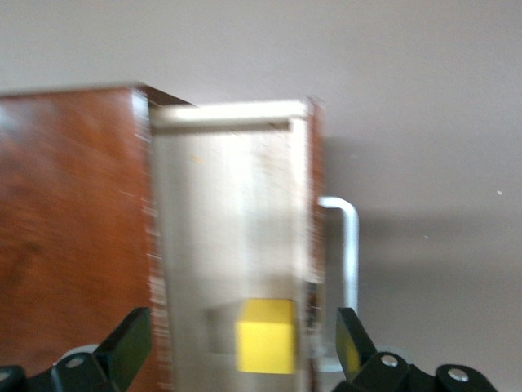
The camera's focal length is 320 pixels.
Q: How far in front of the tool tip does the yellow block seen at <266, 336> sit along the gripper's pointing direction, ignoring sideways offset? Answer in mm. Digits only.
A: 98
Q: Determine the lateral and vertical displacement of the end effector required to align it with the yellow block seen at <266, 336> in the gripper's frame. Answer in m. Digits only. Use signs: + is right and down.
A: 0.012, 0.062
